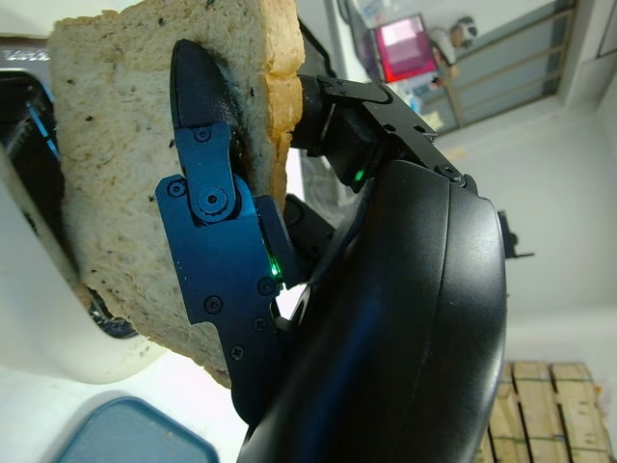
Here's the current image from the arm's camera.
Q: Is the gap between the camera and the spot at pixel (430, 49) smaller than 64 centimetres?
A: no
Q: Which lies at the greater depth: the spot at pixel (399, 41) or the spot at pixel (402, 340)?
A: the spot at pixel (399, 41)
Q: The spot at pixel (507, 397) or the spot at pixel (613, 144), farther from camera?
A: the spot at pixel (613, 144)
Q: Tell me the distance from the camera to the spot at pixel (226, 394). Write numbers in words.
A: thirty-six centimetres
Q: What's the camera's distance to the spot at pixel (372, 312)? Write numbers in words.
A: six centimetres
Q: Find the distance between the spot at pixel (399, 41) and the spot at pixel (226, 394). Write numbers in words.
A: one hundred fifty-eight centimetres
